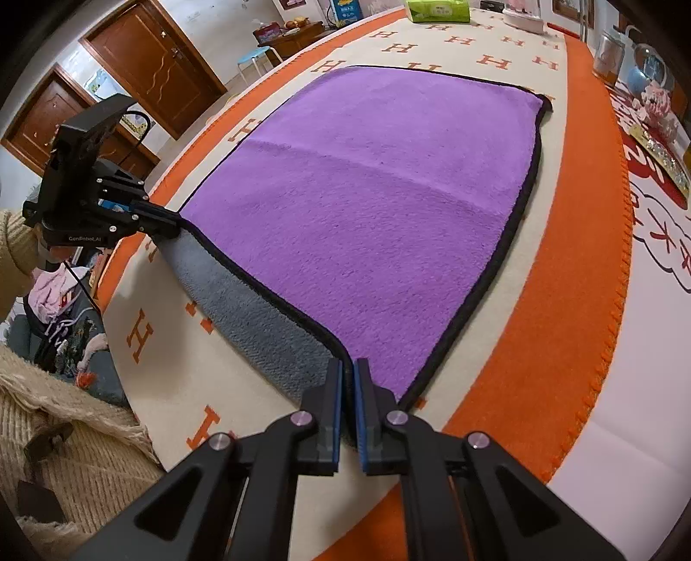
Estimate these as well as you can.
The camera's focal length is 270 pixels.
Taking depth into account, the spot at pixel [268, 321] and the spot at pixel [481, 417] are 13.5 centimetres apart.
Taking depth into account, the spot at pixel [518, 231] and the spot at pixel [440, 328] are 8.4 centimetres apart.
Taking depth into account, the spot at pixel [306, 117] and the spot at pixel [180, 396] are 29.2 centimetres apart.
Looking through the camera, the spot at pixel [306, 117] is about 23.2 centimetres away.
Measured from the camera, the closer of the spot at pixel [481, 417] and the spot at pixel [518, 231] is the spot at pixel [481, 417].
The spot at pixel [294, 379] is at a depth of 14.3 centimetres.
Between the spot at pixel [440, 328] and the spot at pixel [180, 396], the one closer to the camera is the spot at pixel [440, 328].
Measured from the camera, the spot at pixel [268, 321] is 15.7 centimetres away.
